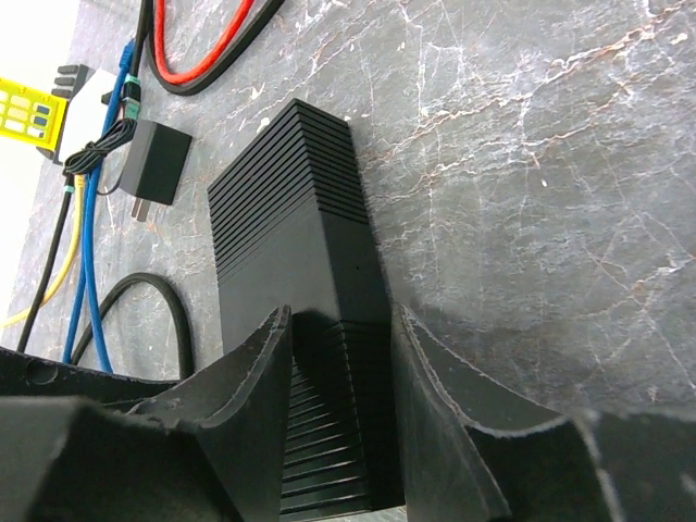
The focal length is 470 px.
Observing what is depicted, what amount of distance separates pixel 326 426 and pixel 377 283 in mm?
47

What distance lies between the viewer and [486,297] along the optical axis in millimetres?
135

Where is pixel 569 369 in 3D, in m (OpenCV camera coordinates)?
(0.055, 0.027, 0.116)

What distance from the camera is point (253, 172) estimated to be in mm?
184

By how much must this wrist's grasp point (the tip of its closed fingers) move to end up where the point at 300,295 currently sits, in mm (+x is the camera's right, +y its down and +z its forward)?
(-13, -7, 3)

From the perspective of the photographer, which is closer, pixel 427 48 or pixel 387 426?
pixel 387 426

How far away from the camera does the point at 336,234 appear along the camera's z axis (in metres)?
0.15

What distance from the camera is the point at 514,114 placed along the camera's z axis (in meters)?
0.14

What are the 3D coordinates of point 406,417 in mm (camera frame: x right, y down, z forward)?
(13, 36, 107)

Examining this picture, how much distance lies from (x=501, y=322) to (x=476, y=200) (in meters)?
0.04

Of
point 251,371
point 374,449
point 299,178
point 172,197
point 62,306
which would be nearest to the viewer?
point 251,371

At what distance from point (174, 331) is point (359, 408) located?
0.18 meters

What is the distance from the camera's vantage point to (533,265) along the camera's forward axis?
5.01 inches

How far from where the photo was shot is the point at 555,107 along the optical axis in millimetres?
131

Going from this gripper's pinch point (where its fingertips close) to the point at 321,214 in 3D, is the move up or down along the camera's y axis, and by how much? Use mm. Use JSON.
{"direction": "up", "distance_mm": 33}

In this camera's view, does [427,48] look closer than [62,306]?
Yes

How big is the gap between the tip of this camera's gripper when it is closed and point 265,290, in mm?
32

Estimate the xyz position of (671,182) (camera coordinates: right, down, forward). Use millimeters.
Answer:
(74, -18, 107)

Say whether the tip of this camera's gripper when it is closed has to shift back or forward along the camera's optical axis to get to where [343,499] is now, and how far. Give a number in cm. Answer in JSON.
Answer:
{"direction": "back", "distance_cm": 2.1}

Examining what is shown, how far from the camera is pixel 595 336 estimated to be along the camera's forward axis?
0.11 m

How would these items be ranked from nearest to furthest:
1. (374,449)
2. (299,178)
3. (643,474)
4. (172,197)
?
(643,474)
(374,449)
(299,178)
(172,197)

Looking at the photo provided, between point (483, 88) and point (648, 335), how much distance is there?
8.8 centimetres

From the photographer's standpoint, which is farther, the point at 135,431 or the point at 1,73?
the point at 1,73

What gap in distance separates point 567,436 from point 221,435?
0.04 metres

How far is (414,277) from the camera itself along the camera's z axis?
15.5cm

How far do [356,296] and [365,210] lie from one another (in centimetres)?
4.4

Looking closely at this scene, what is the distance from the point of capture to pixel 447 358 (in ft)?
0.33
